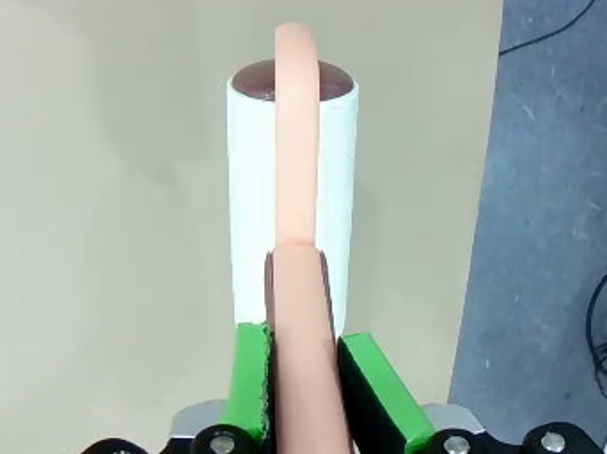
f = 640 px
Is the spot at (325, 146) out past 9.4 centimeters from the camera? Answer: yes
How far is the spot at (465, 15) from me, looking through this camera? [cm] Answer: 32.0
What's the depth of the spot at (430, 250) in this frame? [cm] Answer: 37.1
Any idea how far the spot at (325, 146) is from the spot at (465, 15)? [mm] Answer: 180
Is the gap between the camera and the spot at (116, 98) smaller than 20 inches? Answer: yes
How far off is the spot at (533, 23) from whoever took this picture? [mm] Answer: 1127
